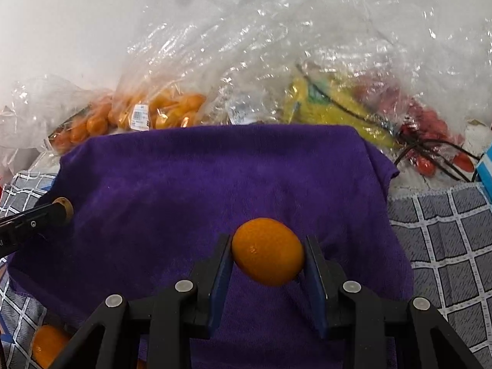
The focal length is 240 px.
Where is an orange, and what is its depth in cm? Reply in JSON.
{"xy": [266, 248], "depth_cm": 10.0}
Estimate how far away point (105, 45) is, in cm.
29.7
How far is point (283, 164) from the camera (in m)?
0.223
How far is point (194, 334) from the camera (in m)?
0.062
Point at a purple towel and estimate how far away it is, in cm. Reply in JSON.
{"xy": [153, 198], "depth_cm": 21.0}
